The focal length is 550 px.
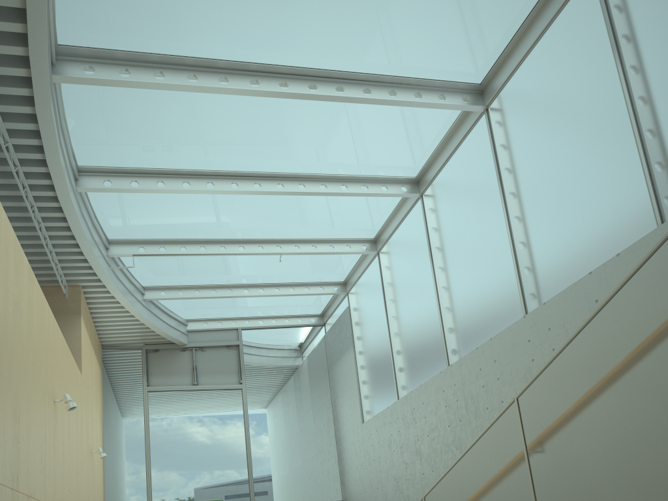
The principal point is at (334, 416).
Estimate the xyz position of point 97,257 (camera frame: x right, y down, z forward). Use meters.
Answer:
(-3.22, -2.17, 7.54)

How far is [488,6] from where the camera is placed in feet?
17.1

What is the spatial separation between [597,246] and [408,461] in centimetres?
452

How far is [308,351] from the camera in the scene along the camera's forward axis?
40.7ft

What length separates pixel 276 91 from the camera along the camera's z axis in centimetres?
550

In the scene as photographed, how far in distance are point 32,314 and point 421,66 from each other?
182 inches

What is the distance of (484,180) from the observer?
639 cm

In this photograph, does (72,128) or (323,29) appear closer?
(323,29)

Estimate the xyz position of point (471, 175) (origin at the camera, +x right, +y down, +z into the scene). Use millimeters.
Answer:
(1651, -2880, 6634)

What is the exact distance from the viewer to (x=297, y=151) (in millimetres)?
6836

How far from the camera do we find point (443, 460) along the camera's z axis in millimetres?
7511

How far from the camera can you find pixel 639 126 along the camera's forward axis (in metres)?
4.34

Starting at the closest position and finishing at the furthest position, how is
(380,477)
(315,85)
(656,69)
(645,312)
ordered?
(645,312)
(656,69)
(315,85)
(380,477)

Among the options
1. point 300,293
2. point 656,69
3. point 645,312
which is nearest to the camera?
point 645,312

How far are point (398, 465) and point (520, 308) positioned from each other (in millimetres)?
3764

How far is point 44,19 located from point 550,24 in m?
4.41

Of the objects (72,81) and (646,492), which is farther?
(72,81)

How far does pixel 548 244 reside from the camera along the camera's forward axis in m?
5.39

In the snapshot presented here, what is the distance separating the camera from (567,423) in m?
3.00

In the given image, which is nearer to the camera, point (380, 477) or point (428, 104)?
point (428, 104)

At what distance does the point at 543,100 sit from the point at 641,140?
4.72 ft

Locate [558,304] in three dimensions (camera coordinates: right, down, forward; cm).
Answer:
(213, -106, 526)

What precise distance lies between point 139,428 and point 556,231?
27.9 feet
